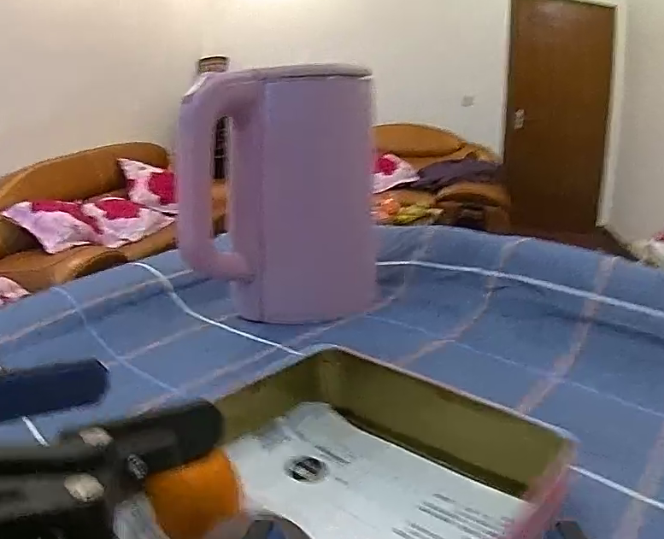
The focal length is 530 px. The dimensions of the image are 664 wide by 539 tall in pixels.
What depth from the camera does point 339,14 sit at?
13.425 ft

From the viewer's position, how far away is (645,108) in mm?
3127

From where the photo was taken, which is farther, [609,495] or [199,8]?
[199,8]

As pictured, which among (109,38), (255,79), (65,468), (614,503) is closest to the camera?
(65,468)

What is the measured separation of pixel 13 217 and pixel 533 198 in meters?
3.704

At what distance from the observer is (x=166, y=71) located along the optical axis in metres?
3.955

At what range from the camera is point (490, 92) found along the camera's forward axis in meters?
3.968

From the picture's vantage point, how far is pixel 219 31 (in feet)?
14.338

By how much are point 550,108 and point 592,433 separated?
4.205 m

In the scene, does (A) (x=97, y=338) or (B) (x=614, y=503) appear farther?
(A) (x=97, y=338)

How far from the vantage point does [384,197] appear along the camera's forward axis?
3.172 m

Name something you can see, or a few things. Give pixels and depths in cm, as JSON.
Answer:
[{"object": "shallow tin tray", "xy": [457, 408], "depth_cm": 23.2}, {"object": "tall lilac kettle", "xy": [286, 190], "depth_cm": 41.5}]

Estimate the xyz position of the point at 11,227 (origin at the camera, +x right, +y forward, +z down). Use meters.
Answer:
(-1.490, 2.124, -0.281)

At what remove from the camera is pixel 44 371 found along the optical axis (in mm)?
174

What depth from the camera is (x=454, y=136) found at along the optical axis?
3973mm

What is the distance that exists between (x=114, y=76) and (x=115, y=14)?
18.70 inches

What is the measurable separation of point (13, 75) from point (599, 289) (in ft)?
10.391

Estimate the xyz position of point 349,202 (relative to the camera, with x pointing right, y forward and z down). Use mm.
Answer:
(14, 436, -56)
